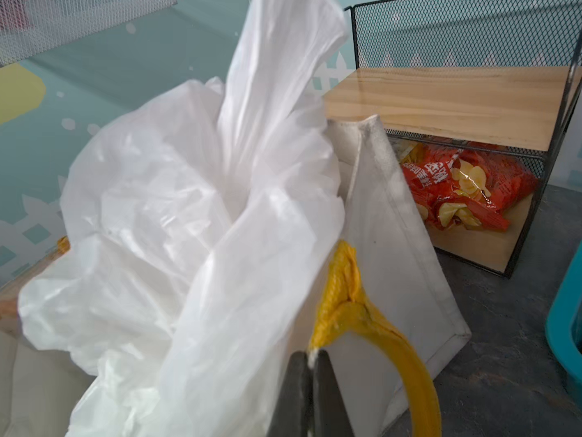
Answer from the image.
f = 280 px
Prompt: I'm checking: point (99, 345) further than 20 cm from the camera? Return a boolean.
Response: False

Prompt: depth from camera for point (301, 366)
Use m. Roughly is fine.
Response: 0.08 m

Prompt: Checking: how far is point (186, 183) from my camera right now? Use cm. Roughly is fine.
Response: 11 cm

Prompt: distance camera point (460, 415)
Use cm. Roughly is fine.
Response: 25 cm

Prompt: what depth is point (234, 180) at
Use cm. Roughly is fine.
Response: 12 cm

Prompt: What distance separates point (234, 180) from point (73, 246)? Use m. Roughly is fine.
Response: 0.07 m

